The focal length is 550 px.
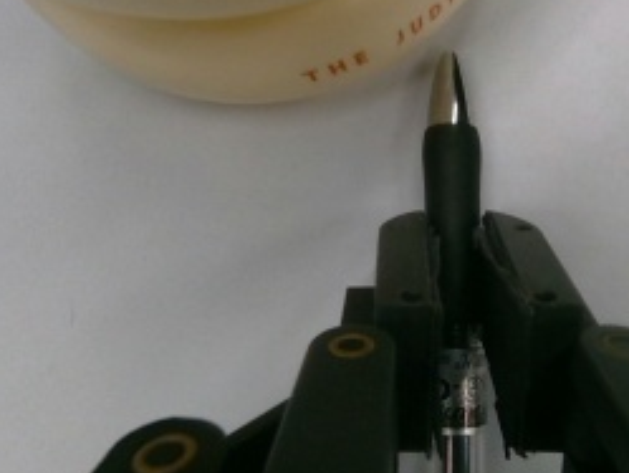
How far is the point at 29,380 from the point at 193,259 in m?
0.041

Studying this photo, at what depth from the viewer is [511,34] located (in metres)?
0.114

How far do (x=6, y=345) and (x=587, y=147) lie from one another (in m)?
0.128

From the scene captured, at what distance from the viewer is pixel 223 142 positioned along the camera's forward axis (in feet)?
0.398

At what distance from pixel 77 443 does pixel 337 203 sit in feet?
0.233

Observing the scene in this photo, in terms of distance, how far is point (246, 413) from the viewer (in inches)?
4.48

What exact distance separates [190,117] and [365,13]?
50 millimetres

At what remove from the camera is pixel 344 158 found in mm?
117

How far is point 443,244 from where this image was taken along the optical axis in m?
0.088

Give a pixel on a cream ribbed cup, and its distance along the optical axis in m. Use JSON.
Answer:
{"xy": [241, 6], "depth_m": 0.076}

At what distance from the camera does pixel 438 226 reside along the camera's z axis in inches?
3.49

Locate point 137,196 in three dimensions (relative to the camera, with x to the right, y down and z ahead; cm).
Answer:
(-3.7, -0.9, 12.3)

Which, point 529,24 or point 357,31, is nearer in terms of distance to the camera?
point 357,31

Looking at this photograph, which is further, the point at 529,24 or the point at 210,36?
the point at 529,24

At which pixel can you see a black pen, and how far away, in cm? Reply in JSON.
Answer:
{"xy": [450, 158], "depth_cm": 8.8}

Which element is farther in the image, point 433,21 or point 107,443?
point 107,443

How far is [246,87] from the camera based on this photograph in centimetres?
10.1

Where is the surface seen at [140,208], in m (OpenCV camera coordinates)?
(-0.036, -0.006, 0.122)

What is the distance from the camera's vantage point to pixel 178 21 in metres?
0.088
